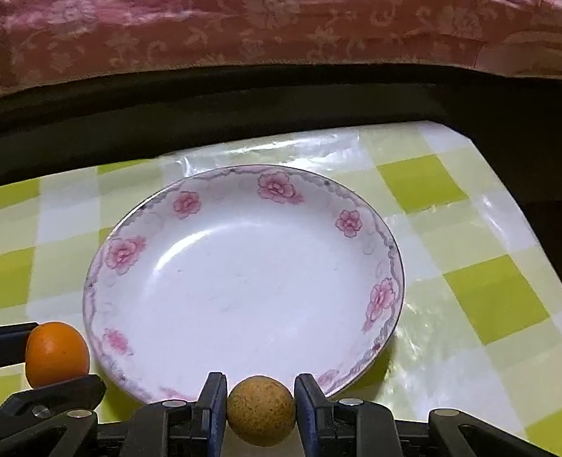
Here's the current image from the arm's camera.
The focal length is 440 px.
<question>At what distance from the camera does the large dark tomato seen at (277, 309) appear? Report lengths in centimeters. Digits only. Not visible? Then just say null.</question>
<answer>null</answer>
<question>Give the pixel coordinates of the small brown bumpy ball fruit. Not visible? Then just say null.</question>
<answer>(261, 411)</answer>
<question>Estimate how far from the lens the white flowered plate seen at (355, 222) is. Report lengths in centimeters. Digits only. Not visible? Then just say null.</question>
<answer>27.4</answer>
